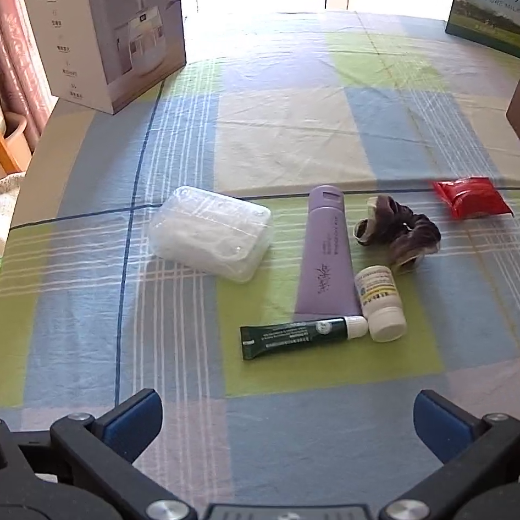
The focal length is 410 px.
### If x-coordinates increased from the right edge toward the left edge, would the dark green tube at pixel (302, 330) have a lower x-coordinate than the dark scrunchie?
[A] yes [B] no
B

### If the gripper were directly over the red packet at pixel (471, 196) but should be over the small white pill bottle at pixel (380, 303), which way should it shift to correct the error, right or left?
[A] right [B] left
B

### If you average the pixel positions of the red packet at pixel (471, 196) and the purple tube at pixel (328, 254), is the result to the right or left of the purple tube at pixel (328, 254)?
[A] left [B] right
B

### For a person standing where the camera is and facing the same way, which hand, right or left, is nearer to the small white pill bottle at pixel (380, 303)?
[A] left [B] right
B

